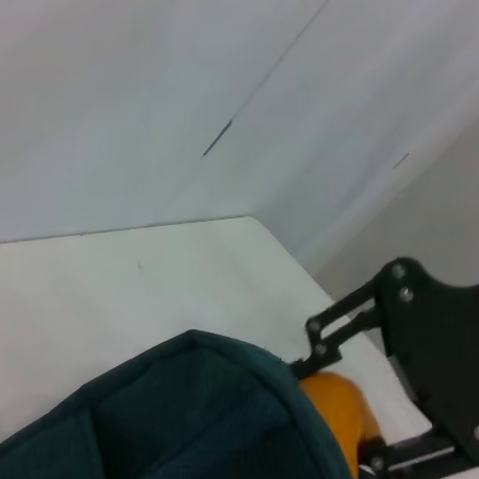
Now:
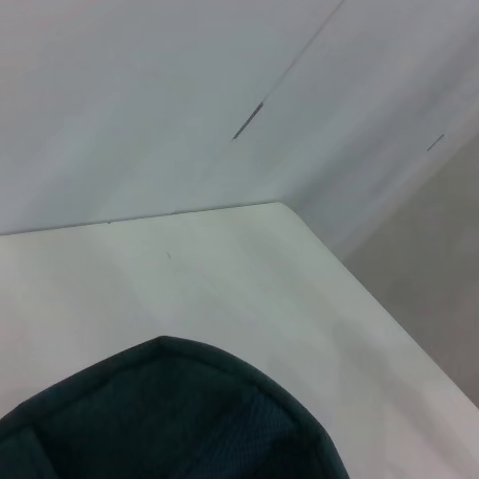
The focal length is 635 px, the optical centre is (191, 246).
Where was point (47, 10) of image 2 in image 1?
[22, 31]
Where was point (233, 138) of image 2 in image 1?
[203, 154]
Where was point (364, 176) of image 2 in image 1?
[332, 192]
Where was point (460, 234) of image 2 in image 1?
[426, 249]
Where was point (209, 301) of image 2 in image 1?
[179, 312]
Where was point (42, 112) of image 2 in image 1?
[16, 127]
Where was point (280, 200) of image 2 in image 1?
[250, 214]
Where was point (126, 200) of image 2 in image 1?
[98, 213]
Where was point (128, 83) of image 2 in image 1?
[100, 100]
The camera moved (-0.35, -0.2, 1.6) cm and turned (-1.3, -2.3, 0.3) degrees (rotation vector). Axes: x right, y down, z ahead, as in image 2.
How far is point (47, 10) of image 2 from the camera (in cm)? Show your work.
Same point in image 1: (22, 31)
Lens distortion: small
With the camera's turn undone = (22, 31) rotated by (1.3, 2.3, -0.3) degrees = (47, 18)
Parallax in y = 18 - 10 = 8 px, too small to triangulate
Estimated depth ≈ 32.0 cm
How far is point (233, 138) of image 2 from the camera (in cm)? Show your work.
Same point in image 1: (203, 154)
Lens distortion: small
With the camera's turn undone = (203, 154) rotated by (1.3, 2.3, -0.3) degrees = (228, 139)
Parallax in x = 228 - 233 = -5 px, too small to triangulate
Estimated depth ≈ 58.6 cm
